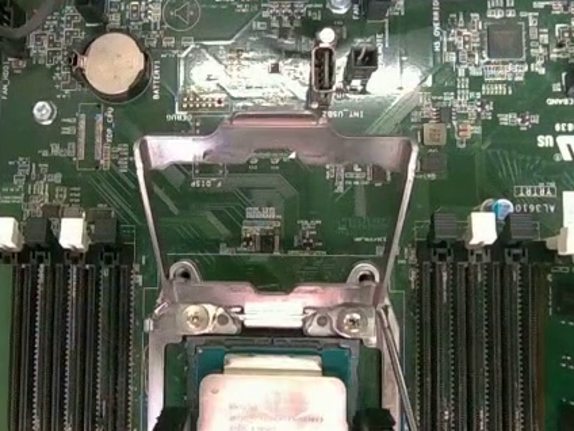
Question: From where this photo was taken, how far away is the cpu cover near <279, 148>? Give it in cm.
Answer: 16.8 centimeters

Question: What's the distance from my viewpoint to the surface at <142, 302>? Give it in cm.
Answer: 16.2 centimeters

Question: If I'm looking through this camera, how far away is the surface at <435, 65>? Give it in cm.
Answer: 17.2 centimeters

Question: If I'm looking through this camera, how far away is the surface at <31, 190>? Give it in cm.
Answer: 16.6 centimeters

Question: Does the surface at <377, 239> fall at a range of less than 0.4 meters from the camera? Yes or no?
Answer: yes

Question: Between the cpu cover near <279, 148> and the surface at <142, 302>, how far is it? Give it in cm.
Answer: 6.4 centimeters

